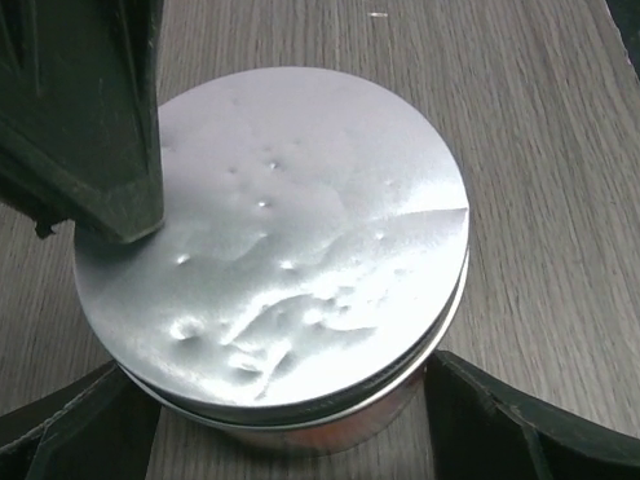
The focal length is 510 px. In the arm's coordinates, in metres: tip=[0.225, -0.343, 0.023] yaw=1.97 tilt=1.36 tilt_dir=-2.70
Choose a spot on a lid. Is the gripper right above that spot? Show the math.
Lid: at (303, 261)
Going straight down, the gripper lands at: (295, 360)
Offset right in the image ~ 0.011 m
Offset up in the image ~ -0.002 m
Image right, in the arm's axes = (cos(yaw), sin(yaw)) = (cos(1.97), sin(1.97)) = (-0.389, 0.921)
Image up, in the arm's axes = (-sin(yaw), cos(yaw)) = (-0.921, -0.389)
Move = offset right * image right + offset up * image up = 0.011 * (-0.389, 0.921) + (-0.002) * (-0.921, -0.389) = (-0.002, 0.011) m
New position = tip + move = (0.225, -0.343) + (-0.002, 0.011) = (0.223, -0.332) m
Length of the move = sqrt((-0.002)**2 + 0.011**2) = 0.011 m
Lined up (within 0.02 m)? 0.011 < 0.02, so yes
